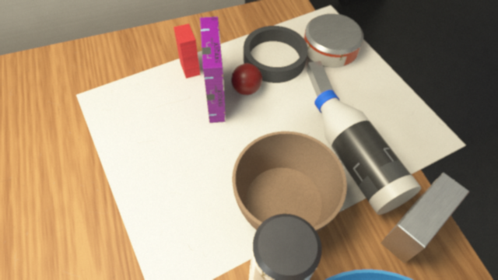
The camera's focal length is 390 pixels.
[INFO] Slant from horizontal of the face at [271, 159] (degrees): 74
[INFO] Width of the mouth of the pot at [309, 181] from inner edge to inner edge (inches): 4.4
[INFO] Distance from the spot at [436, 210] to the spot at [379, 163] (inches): 2.9
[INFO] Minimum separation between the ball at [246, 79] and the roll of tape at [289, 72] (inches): 0.2
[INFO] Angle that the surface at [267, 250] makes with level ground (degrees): 0
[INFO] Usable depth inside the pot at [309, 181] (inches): 2.3
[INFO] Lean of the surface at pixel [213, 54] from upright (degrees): 90
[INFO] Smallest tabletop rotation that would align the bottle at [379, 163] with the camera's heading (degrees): 27
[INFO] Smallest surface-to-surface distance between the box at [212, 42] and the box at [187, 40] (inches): 0.3
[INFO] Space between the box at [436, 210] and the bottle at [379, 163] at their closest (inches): 0.2
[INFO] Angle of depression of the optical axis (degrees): 57
